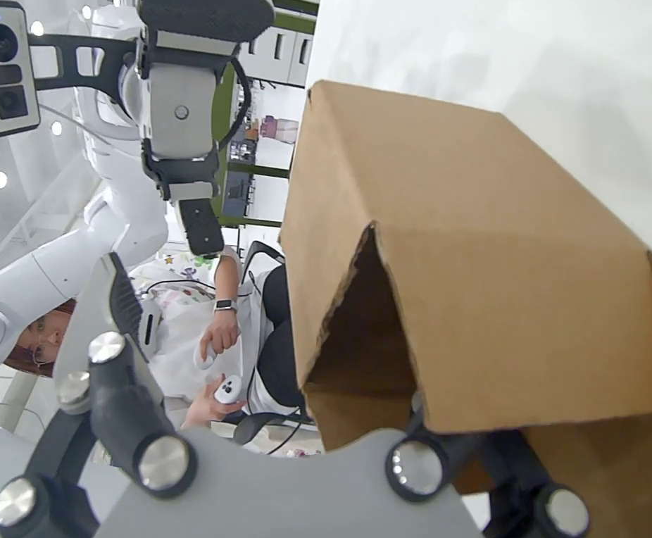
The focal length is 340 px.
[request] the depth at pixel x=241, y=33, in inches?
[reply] Around 5.6 inches.
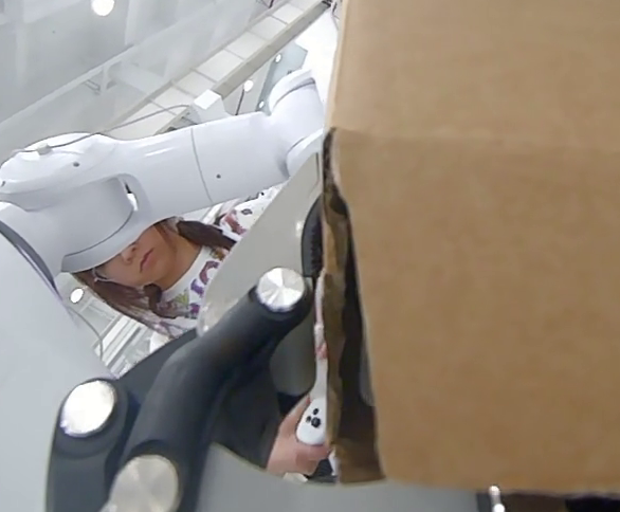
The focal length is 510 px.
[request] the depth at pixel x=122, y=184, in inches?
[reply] Around 21.4 inches.
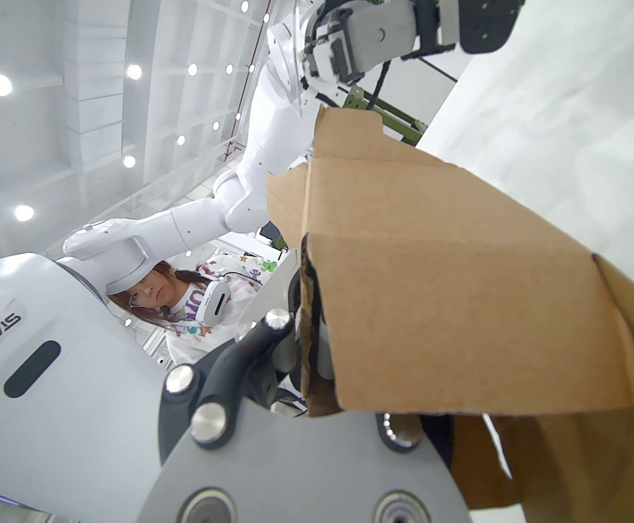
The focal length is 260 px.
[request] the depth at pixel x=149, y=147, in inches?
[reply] Around 174.3 inches.
